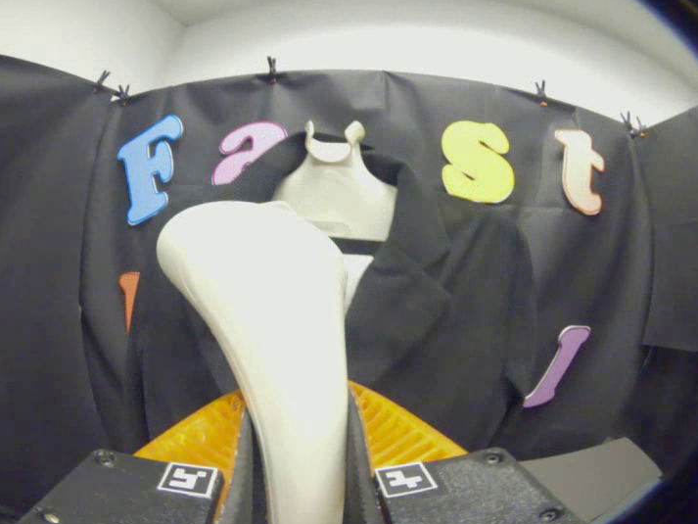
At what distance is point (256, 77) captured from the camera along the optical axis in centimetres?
76.9

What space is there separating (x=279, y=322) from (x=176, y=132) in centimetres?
88.3

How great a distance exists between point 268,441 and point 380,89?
34.18 inches

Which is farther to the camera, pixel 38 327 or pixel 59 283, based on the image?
pixel 59 283

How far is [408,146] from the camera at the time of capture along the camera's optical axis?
0.709 metres

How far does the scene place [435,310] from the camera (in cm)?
24.1

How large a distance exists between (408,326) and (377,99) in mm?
719

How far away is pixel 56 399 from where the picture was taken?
1.729 feet

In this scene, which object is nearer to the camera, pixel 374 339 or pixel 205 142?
pixel 374 339

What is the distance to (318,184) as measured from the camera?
0.295 meters

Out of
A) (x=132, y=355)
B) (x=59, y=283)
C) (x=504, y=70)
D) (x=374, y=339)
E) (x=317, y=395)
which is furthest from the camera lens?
(x=504, y=70)

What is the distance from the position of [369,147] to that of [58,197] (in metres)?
0.872

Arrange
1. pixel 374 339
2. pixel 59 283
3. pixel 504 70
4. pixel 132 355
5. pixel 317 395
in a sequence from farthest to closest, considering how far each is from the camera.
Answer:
pixel 504 70
pixel 59 283
pixel 132 355
pixel 374 339
pixel 317 395

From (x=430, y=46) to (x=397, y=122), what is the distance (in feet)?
1.236

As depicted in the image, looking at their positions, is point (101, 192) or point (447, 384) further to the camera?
point (101, 192)

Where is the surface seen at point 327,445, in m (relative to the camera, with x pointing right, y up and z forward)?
(-0.005, -0.075, 0.097)

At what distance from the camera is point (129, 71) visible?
1008 millimetres

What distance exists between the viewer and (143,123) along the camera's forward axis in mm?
758

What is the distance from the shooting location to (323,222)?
0.903 ft

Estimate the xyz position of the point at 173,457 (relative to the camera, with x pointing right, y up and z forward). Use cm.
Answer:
(-5.0, -6.8, 6.8)

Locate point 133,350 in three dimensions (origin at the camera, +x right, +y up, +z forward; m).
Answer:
(-0.227, -0.109, 0.275)

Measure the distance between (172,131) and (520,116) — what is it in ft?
3.145

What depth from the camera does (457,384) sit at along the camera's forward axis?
23.6cm
